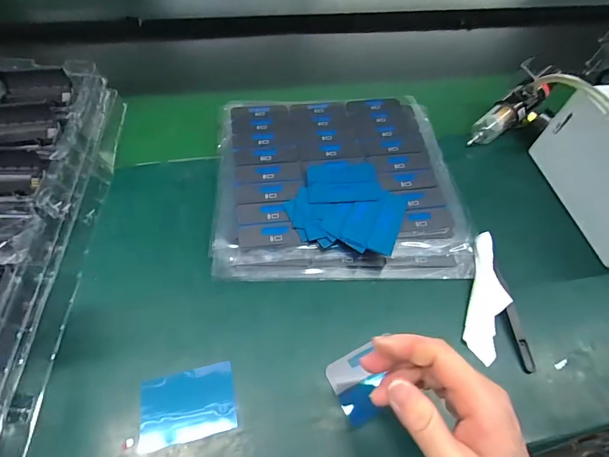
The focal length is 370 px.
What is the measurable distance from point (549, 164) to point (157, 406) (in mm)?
495

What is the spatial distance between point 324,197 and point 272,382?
182 mm

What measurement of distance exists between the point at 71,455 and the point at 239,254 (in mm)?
193

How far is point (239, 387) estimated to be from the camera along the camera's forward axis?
12.18 inches

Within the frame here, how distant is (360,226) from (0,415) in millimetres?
316

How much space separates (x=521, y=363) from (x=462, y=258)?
10.7 cm

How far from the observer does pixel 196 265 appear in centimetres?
36.3

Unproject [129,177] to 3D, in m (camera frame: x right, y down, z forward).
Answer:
(-0.194, -0.057, 0.416)

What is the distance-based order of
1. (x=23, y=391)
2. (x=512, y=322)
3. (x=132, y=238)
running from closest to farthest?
(x=23, y=391), (x=512, y=322), (x=132, y=238)

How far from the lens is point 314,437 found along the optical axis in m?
0.293

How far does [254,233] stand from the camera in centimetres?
36.7

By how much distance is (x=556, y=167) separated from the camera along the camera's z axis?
44.2 cm

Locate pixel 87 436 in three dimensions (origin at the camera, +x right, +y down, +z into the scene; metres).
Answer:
(-0.163, 0.155, 0.288)

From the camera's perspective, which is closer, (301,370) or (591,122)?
(301,370)

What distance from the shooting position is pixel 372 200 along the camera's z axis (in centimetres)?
38.4

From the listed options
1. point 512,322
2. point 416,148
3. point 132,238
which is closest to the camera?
point 512,322

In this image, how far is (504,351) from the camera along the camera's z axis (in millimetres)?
336

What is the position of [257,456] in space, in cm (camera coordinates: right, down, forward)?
(-3.6, 17.0, 28.6)

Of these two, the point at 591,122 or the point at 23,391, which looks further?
the point at 591,122

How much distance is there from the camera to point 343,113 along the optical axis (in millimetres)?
476

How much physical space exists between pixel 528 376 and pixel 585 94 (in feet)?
0.974

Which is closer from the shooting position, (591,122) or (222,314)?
(222,314)

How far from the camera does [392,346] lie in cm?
23.7
